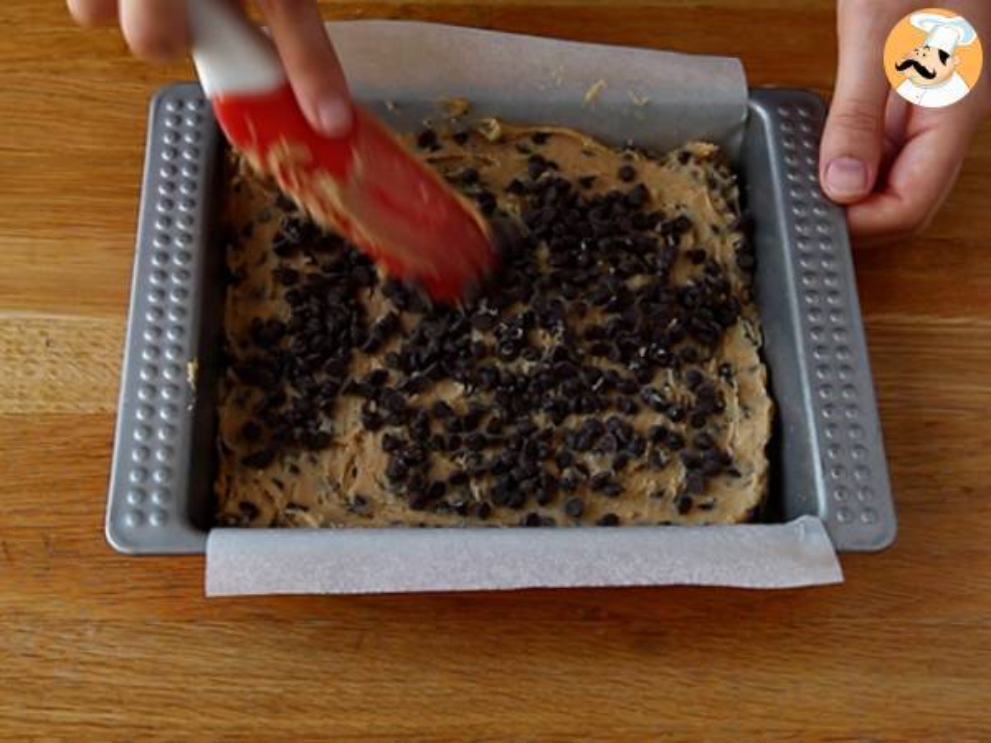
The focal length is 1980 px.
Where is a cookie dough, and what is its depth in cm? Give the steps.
Location: (504, 364)
Opposite edges: (222, 388), (757, 319)
Span in pixels = √((757 − 222)² + (388 − 319)²) = 539 px
True span ≈ 20.9 cm
Depth = focal length × true span ÷ span in pixels = 1980 × 20.9 ÷ 539 = 76.8 cm
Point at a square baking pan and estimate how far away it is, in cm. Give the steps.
Location: (787, 302)
Opposite edges: (132, 329), (859, 329)
Span in pixels = 859 − 132 = 727 px
True span ≈ 27.5 cm
Depth = focal length × true span ÷ span in pixels = 1980 × 27.5 ÷ 727 = 74.9 cm
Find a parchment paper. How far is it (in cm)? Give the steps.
Location: (529, 552)
Opposite edges: (504, 586), (554, 42)
Span in pixels = √((554 − 504)² + (586 − 42)²) = 546 px
True span ≈ 19.6 cm
Depth = focal length × true span ÷ span in pixels = 1980 × 19.6 ÷ 546 = 71.1 cm
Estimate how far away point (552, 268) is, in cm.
79.2
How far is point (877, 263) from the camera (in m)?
0.815
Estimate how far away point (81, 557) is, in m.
0.732
